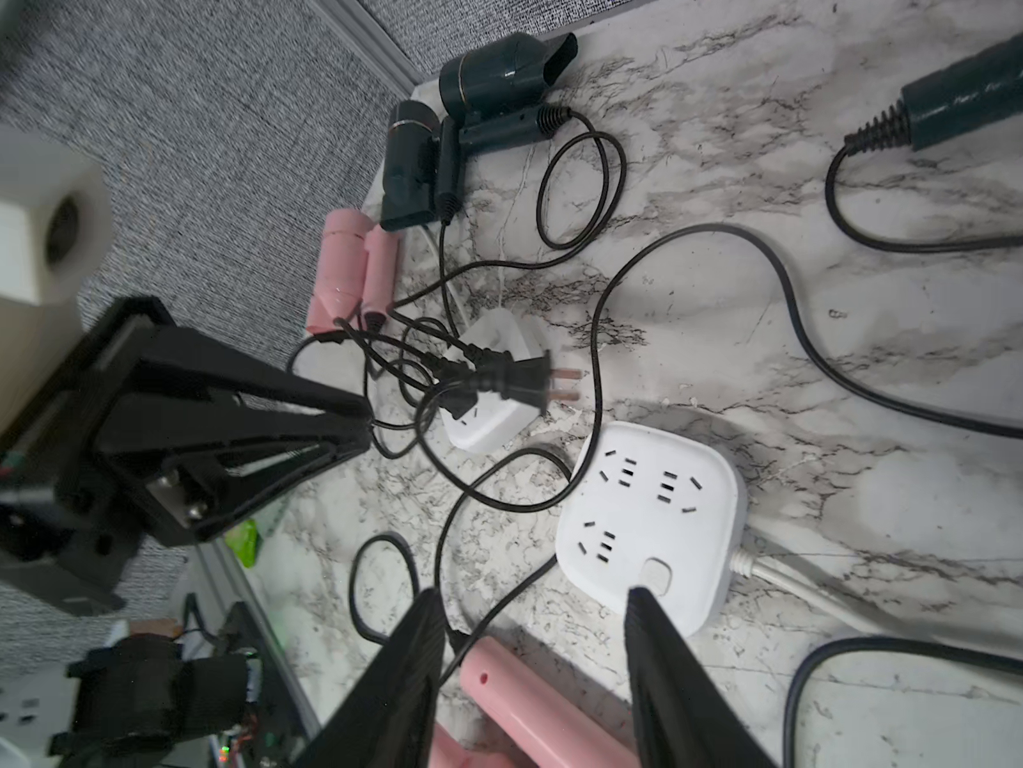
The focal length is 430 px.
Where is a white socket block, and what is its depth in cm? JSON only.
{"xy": [655, 510], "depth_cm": 24.3}
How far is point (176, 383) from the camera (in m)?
0.16
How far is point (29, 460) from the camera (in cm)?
12.0
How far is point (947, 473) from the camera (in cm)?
19.9
